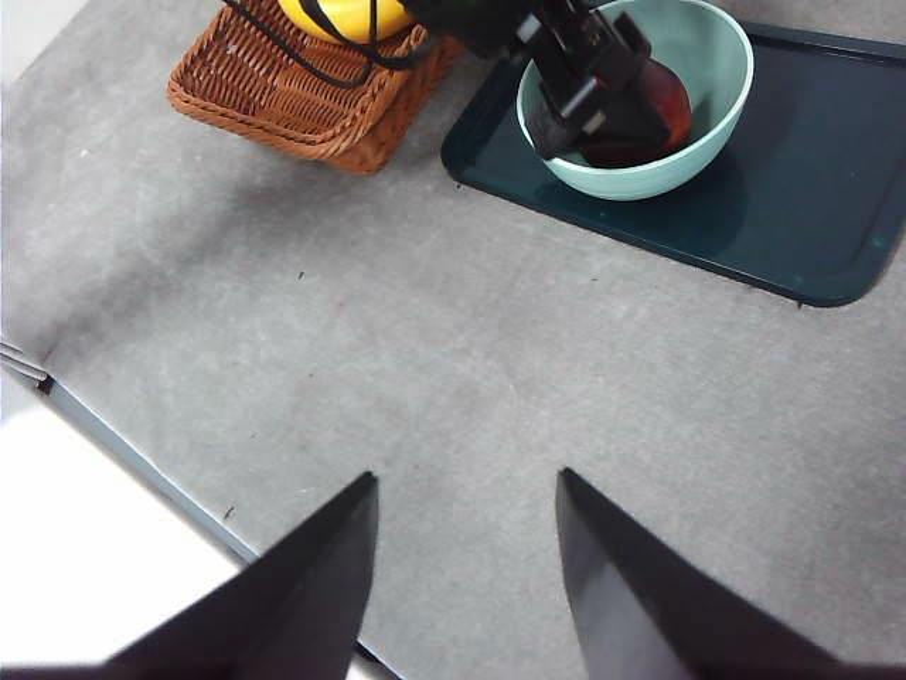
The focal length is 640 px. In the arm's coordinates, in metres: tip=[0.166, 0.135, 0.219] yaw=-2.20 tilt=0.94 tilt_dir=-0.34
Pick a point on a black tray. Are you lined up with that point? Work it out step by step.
Black tray: pixel (797, 208)
Spot straight below the gripper: (624, 610)
Offset right in the image ~ 0.113 m
Offset up in the image ~ 0.188 m
Image right, in the arm's axes = (cos(yaw), sin(yaw)) = (cos(-2.20), sin(-2.20)) = (-0.589, -0.808)
Image up, in the arm's axes = (-sin(yaw), cos(yaw)) = (0.808, -0.589)
Move = offset right * image right + offset up * image up = 0.113 * (-0.589, -0.808) + 0.188 * (0.808, -0.589) = (0.085, -0.202) m
New position = tip + move = (0.166, 0.135) + (0.085, -0.202) = (0.251, -0.067) m
Distance to move = sqrt(0.085**2 + (-0.202)**2) = 0.219 m
Lined up (within 0.02 m)? 0.219 >= 0.02, so no
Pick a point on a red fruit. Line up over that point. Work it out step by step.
Red fruit: pixel (661, 85)
Spot straight below the gripper: (624, 610)
Offset right in the image ~ 0.058 m
Offset up in the image ~ 0.240 m
Image right, in the arm's axes = (cos(yaw), sin(yaw)) = (cos(-2.20), sin(-2.20)) = (-0.589, -0.808)
Image up, in the arm's axes = (-sin(yaw), cos(yaw)) = (0.808, -0.589)
Move = offset right * image right + offset up * image up = 0.058 * (-0.589, -0.808) + 0.240 * (0.808, -0.589) = (0.160, -0.188) m
New position = tip + move = (0.166, 0.135) + (0.160, -0.188) = (0.326, -0.053) m
Distance to move = sqrt(0.160**2 + (-0.188)**2) = 0.247 m
Lined up to begin with (within 0.02 m)? 0.247 >= 0.02, so no
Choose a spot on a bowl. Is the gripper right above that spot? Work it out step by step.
Bowl: pixel (697, 38)
Spot straight below the gripper: (624, 610)
Offset right in the image ~ 0.081 m
Offset up in the image ~ 0.280 m
Image right, in the arm's axes = (cos(yaw), sin(yaw)) = (cos(-2.20), sin(-2.20)) = (-0.589, -0.808)
Image up, in the arm's axes = (-sin(yaw), cos(yaw)) = (0.808, -0.589)
Move = offset right * image right + offset up * image up = 0.081 * (-0.589, -0.808) + 0.280 * (0.808, -0.589) = (0.179, -0.230) m
New position = tip + move = (0.166, 0.135) + (0.179, -0.230) = (0.345, -0.095) m
Distance to move = sqrt(0.179**2 + (-0.230)**2) = 0.291 m
Lined up (within 0.02 m)? 0.291 >= 0.02, so no
